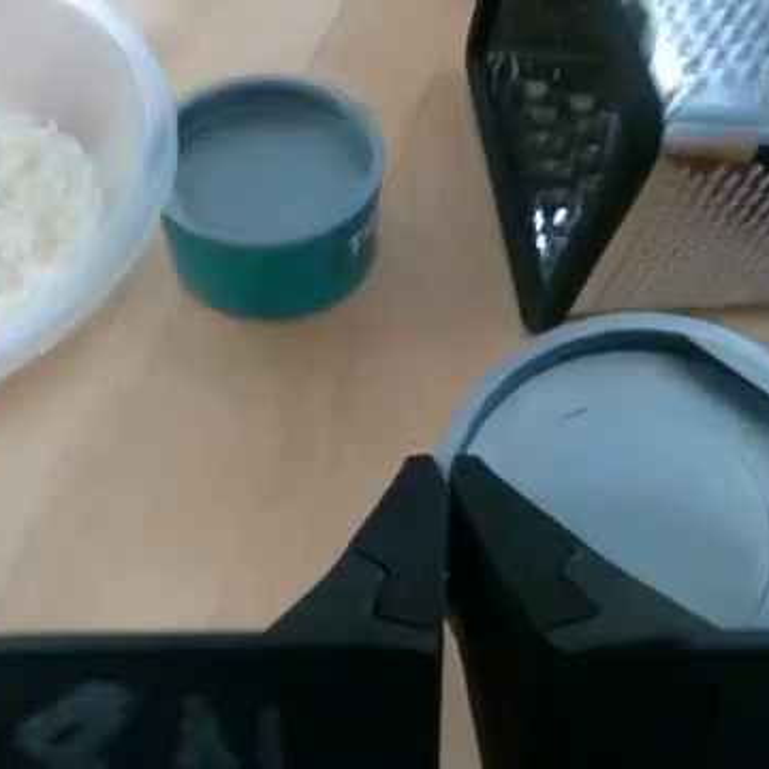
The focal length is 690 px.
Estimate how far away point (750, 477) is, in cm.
11.1
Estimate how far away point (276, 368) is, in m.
0.189
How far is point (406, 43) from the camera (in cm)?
26.5
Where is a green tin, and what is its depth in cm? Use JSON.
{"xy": [272, 193], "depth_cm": 18.3}
